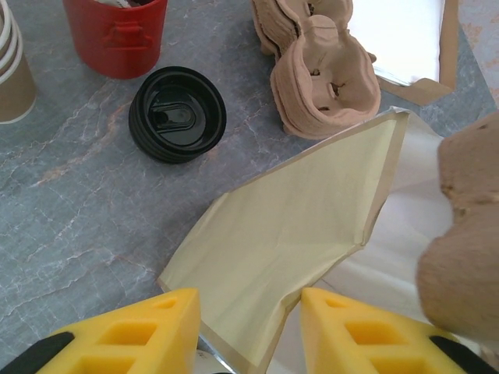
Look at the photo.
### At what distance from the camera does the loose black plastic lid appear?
About 31.1 centimetres from the camera.

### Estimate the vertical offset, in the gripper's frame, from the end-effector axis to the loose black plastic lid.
Looks like 0.3 centimetres up.

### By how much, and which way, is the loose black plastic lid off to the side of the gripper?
7.3 centimetres to the left to line up with the loose black plastic lid.

